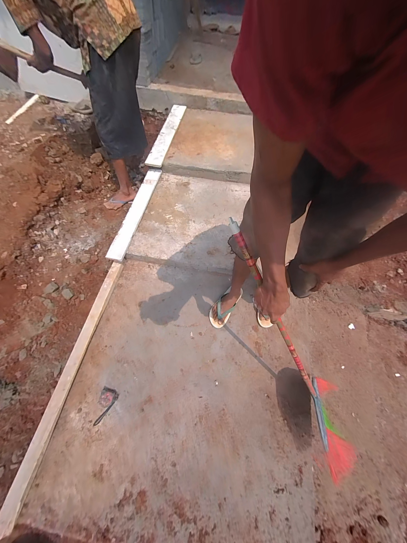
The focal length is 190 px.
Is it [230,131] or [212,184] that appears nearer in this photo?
[212,184]

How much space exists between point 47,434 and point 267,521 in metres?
1.009

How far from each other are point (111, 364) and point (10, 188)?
1.557 meters

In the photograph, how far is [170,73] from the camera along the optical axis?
5.670 feet

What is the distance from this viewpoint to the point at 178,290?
1.153 meters

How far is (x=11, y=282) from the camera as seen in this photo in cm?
120.2

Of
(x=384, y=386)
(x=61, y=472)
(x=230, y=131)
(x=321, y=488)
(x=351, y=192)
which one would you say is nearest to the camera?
(x=351, y=192)

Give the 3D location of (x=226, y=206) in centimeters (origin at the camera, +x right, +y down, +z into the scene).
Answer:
(16.3, -45.8, 132.1)

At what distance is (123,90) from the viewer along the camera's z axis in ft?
3.634

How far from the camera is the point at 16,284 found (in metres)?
1.215

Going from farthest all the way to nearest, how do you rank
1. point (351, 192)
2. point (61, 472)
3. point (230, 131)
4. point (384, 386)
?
point (230, 131)
point (384, 386)
point (61, 472)
point (351, 192)

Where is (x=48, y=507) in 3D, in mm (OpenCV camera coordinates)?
(-630, 958, 760)

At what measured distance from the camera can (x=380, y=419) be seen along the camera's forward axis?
1136mm

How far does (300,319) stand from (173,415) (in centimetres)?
85.1

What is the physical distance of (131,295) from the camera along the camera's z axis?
114.3 centimetres

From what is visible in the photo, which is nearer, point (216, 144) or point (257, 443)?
point (257, 443)

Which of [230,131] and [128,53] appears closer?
[128,53]

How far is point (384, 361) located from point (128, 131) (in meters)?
2.365

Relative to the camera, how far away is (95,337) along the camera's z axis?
41.30 inches

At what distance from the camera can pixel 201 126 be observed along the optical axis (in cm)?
160.9

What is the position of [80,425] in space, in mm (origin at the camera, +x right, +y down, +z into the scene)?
(-584, 730, 887)

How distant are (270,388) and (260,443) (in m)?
0.237

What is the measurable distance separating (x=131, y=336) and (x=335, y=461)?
1.158 m
